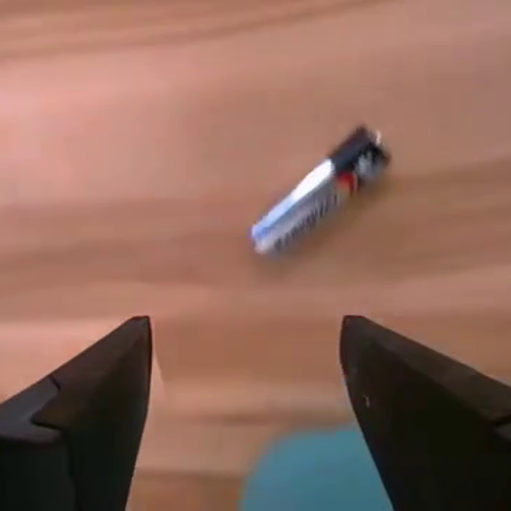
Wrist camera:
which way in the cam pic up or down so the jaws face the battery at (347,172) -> Up.
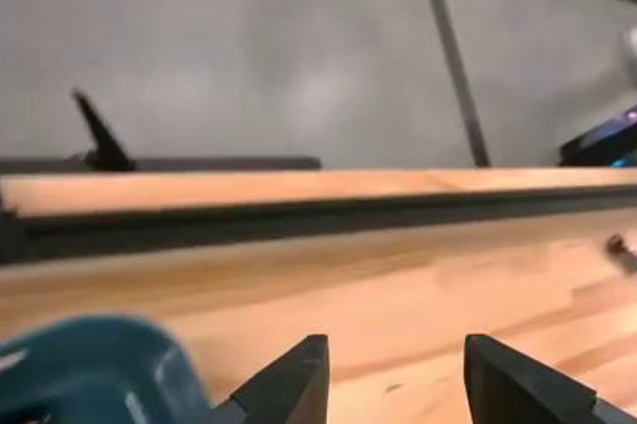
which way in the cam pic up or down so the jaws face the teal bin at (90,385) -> Down.
